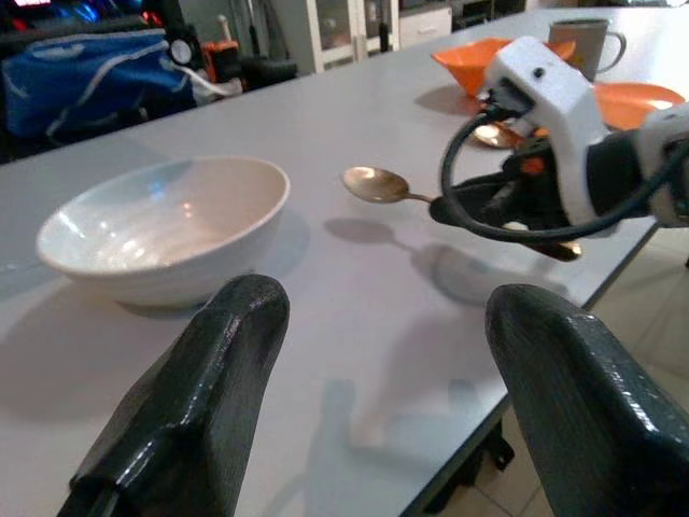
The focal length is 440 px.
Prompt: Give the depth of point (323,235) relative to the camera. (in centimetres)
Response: 35.5 cm

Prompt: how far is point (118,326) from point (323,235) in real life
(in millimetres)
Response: 160 mm

